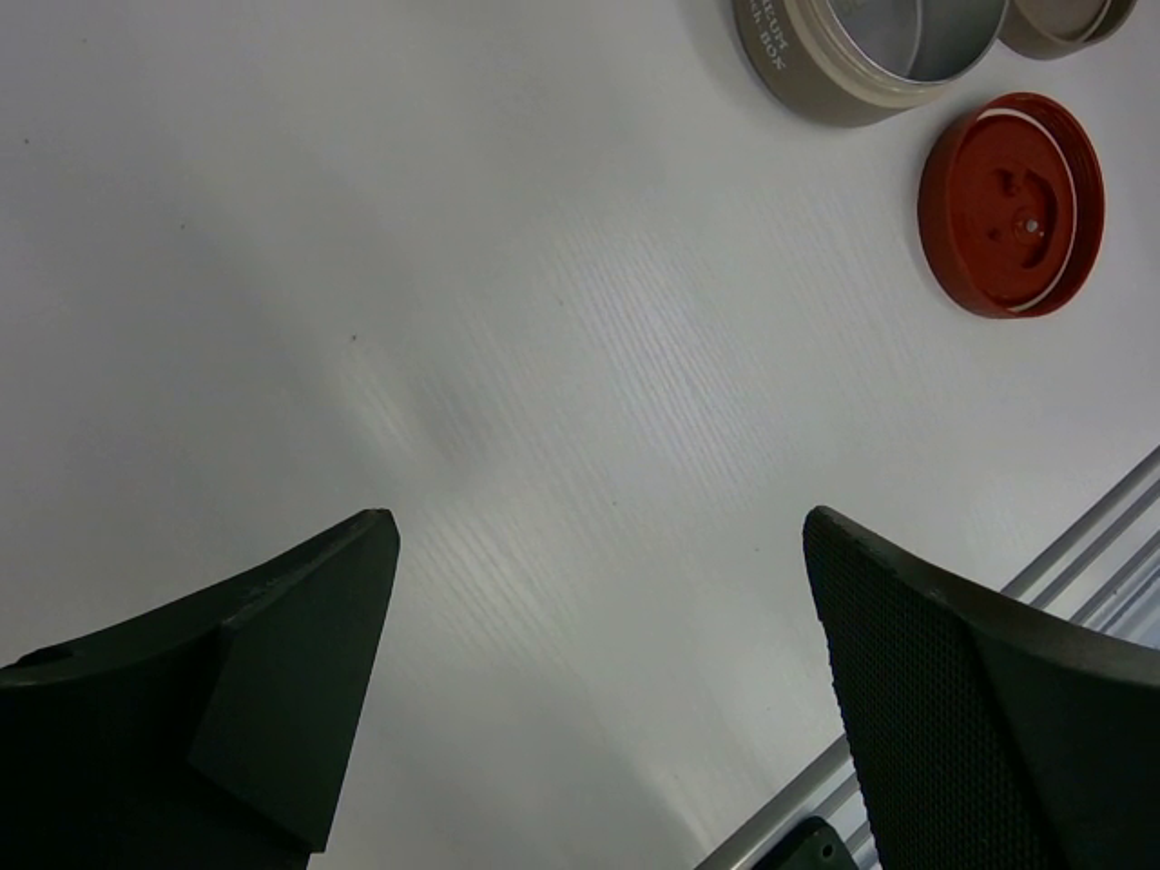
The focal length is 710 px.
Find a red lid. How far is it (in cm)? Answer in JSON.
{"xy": [1012, 180], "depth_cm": 38.1}
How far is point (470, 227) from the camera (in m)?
0.287
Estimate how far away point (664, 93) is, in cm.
31.3
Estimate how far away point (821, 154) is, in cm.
34.4
